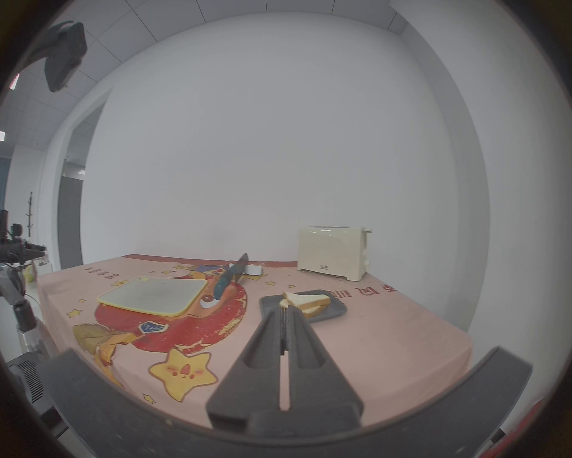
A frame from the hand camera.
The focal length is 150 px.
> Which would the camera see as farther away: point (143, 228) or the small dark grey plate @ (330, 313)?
Point (143, 228).
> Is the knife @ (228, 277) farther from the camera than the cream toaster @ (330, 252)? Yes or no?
No.
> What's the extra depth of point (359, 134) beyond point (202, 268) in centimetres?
About 13.2 centimeters.
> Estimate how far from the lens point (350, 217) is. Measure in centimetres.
About 68.2 centimeters.
